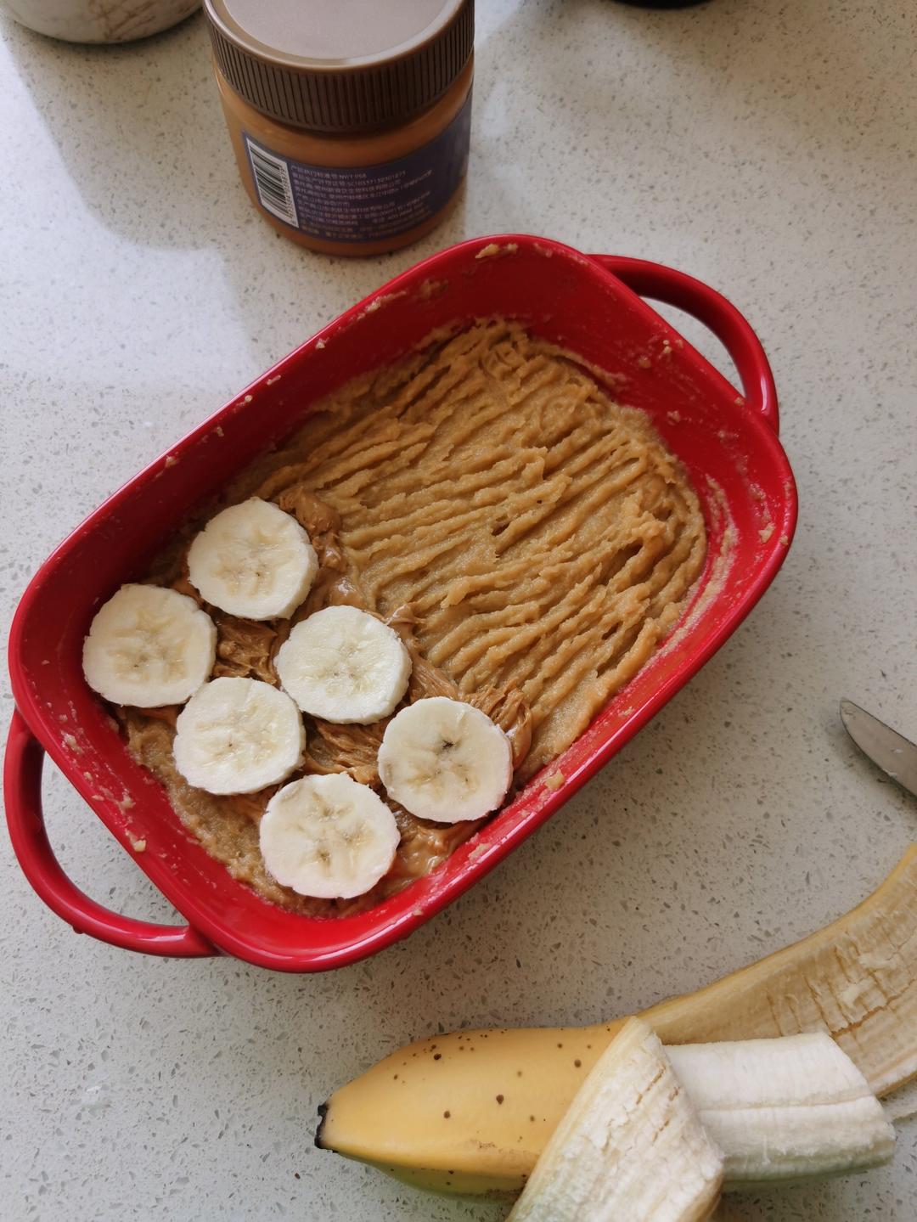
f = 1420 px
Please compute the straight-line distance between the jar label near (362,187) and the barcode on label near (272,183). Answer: ~2.5 cm
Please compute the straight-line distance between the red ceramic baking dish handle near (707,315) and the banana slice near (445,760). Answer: ~13.2 cm
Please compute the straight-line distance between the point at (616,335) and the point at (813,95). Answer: ~11.5 cm
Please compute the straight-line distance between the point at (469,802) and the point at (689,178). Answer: ~19.5 cm
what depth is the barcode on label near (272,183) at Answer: ~37.2 cm
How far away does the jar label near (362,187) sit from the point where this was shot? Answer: ~36.5 cm
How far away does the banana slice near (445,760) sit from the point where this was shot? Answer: ~34.4 cm
